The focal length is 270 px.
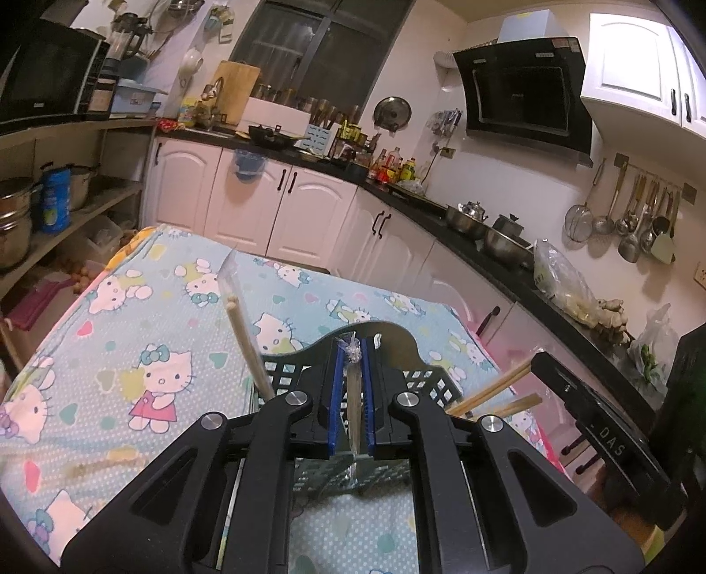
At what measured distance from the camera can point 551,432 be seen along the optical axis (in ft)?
1.318

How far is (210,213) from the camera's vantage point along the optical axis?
1.364 m

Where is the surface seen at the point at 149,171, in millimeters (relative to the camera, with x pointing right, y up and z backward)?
(-1114, 602, -1094)

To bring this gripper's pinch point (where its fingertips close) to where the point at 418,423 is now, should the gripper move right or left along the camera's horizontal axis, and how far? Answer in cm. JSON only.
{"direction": "right", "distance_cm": 1.8}

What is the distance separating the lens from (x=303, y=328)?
413 mm

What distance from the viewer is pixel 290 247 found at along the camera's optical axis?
5.371ft

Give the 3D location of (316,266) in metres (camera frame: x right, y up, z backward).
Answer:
(-0.232, 0.099, -1.753)

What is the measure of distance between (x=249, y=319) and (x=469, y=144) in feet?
5.697

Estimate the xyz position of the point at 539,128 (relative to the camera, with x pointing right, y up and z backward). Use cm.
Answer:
(88.5, 72.6, -90.8)

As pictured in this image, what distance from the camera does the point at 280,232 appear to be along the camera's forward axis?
61.62 inches

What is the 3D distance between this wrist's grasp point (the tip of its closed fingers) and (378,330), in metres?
0.071

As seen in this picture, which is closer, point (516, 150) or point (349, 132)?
point (516, 150)

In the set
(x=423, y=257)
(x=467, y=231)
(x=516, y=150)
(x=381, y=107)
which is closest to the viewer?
(x=467, y=231)

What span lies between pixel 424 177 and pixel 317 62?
4.104 ft

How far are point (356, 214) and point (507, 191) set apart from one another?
85.3cm

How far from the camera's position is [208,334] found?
31.8 cm

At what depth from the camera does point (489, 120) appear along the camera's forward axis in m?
1.212

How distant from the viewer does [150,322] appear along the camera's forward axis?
11.13 inches

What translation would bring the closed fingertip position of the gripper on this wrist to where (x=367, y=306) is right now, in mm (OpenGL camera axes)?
(30, -15, -420)

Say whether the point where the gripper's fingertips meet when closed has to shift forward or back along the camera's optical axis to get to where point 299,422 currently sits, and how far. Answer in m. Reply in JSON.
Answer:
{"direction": "back", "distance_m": 0.060}

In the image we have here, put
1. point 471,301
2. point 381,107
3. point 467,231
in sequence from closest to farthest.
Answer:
point 471,301 → point 467,231 → point 381,107

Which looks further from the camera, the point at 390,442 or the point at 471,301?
the point at 471,301

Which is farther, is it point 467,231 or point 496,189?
point 496,189

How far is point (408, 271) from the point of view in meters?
1.004

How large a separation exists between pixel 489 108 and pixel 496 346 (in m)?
1.340

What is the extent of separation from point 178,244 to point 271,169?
3.462ft

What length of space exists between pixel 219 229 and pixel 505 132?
1.699 metres
